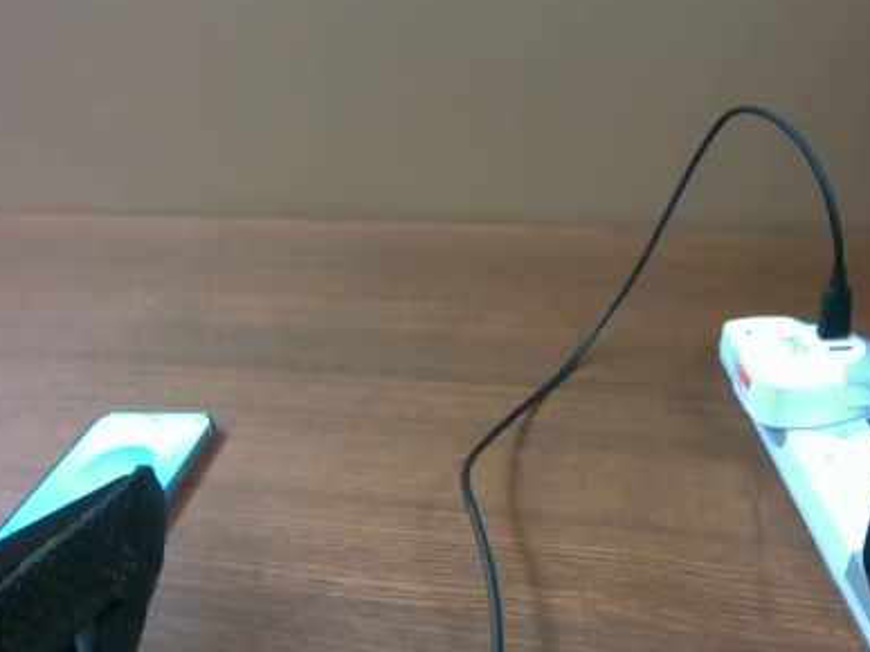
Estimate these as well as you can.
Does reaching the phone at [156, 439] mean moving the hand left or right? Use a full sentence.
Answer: To center on the phone at [156, 439], the arm must translate left.
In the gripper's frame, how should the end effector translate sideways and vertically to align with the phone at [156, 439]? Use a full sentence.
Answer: To line the gripper up with the phone at [156, 439] in its own frame, it should move 19.3 centimetres to the left and 18.2 centimetres down.
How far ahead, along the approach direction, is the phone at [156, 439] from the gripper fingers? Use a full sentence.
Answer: To be level with the phone at [156, 439], the gripper must still advance 23.4 centimetres.
